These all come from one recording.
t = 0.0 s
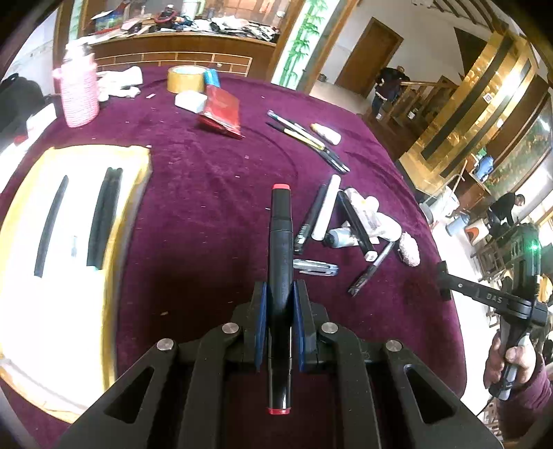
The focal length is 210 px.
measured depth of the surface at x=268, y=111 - 43.5 cm
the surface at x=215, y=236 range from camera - 23.0 cm
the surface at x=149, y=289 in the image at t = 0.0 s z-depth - 17.4 cm
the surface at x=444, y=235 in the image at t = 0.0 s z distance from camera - 197.0 cm
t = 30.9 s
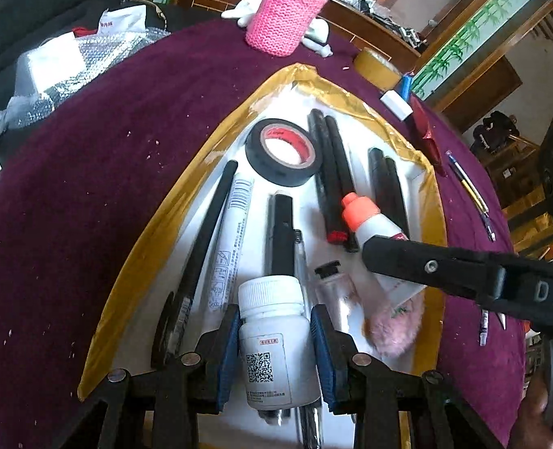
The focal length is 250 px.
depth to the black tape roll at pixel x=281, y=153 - 19.8 cm
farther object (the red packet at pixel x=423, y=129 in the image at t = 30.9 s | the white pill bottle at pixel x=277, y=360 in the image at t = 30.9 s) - the red packet
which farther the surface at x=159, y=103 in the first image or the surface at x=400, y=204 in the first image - the surface at x=400, y=204 in the first image
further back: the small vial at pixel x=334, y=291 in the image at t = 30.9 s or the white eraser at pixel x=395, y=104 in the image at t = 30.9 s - the white eraser
